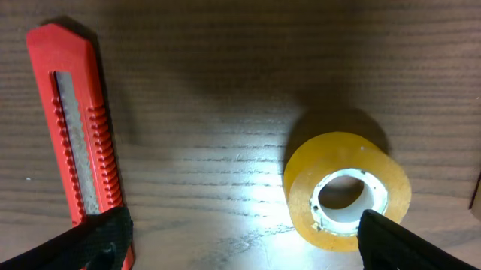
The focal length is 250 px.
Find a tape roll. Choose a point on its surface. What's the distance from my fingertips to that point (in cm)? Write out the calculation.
Where the fingertips would meet: pixel (240, 221), depth ≈ 9.5 cm
Tape roll: pixel (336, 154), depth ≈ 10.1 cm
Forward = object depth − fingertip depth = 10.1 − 9.5 = 0.6 cm
Right of the fingertips ≈ 3.9 cm
Down from the fingertips ≈ -2.6 cm
Distance = √(forward² + right² + down²) = √(0.6² + 3.9² + (-2.6)²) = 4.7 cm
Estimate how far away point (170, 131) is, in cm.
11.9
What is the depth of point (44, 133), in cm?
12.1
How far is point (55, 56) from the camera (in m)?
0.097
